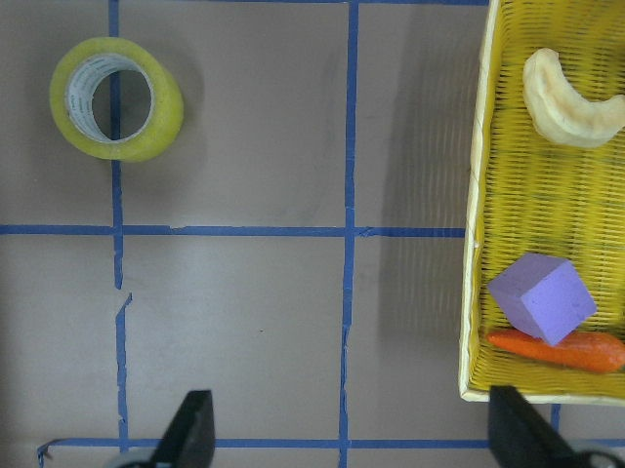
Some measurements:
camera to the spot at pixel x=62, y=172 distance pls
(Unit: metres)
Answer:
0.472 m
Tell me the distance from the viewpoint to the spot at pixel x=180, y=117. (Unit: metres)
Answer:
0.453 m
Can you tell how far the spot at pixel x=439, y=145 is from the camera (metres)?
Answer:
0.473 m
